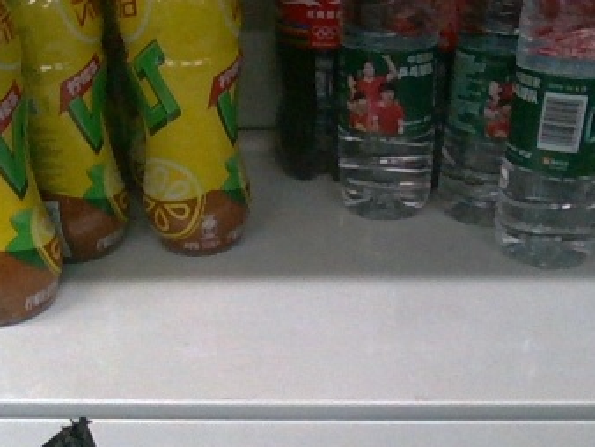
1. Are the camera and the spot at pixel (300, 197) more than 1m apart?
No.
2. what is distance of the red-labelled cola bottle at (312, 51) to the camera
Report lengths in metres. A rough figure will do. Answer in a sentence.
The distance from the camera to the red-labelled cola bottle at (312, 51) is 0.50m.
3. If I'm looking through this camera, how far away is the spot at pixel (120, 168)? Report lengths in metres. A rough figure will do. Answer in a sentence.
The range from the camera to the spot at pixel (120, 168) is 0.46m.
4. Calculate the distance from the spot at pixel (506, 377) to the spot at pixel (300, 197). Report lengths in metres. A rough figure will do. Answer in a sentence.
Measured point to point, the spot at pixel (506, 377) and the spot at pixel (300, 197) are 0.24m apart.
5. Compute the depth of the spot at pixel (169, 157) in camera coordinates. Report lengths in metres. A rough figure will do. Answer in a sentence.
The z-distance from the camera to the spot at pixel (169, 157) is 0.41m.
6. How far is the spot at pixel (87, 226) from me, looking through this camera? Report lengths in metres. A rough figure will do. Answer in a sentence.
The range from the camera to the spot at pixel (87, 226) is 0.42m.
